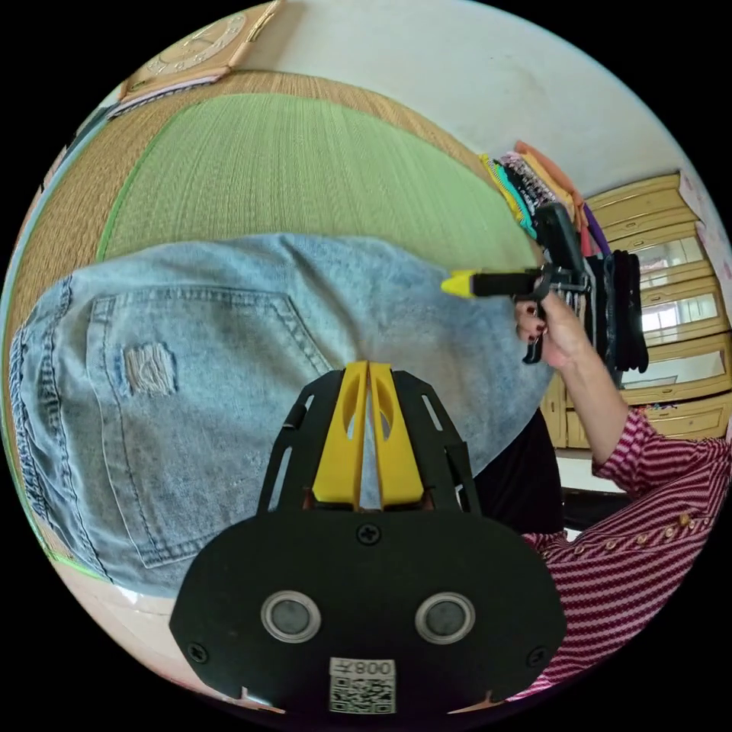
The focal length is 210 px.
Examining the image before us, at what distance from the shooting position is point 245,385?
0.477 feet

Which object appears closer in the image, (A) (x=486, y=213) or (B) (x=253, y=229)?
(B) (x=253, y=229)

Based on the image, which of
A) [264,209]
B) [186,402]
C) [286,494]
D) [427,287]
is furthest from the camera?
[427,287]

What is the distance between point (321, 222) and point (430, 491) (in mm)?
251

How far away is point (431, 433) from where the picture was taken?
0.267ft

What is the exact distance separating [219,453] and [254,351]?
82 mm

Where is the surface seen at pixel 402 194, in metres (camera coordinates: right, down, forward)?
(0.052, -0.274, 0.261)

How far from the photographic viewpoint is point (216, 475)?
12.3cm

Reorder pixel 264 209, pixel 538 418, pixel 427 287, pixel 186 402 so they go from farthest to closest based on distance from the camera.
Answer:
pixel 538 418
pixel 427 287
pixel 264 209
pixel 186 402

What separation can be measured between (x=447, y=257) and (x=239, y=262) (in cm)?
28.0

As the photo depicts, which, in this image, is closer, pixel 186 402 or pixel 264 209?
pixel 186 402

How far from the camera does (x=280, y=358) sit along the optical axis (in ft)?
0.536

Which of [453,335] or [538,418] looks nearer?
[453,335]

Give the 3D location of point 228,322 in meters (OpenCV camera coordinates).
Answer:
(-0.109, -0.038, 0.142)

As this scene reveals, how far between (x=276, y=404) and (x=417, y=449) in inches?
4.76

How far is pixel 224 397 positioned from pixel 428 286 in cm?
24.1

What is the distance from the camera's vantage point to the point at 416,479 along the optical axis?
6.6 centimetres

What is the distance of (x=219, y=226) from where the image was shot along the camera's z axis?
0.470ft

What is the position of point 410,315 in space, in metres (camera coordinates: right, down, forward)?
(0.045, -0.062, 0.226)

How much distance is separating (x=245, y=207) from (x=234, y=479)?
0.248 metres

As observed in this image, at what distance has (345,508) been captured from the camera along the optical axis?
0.060m

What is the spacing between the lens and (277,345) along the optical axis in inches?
6.40

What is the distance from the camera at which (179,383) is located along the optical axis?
0.387 feet
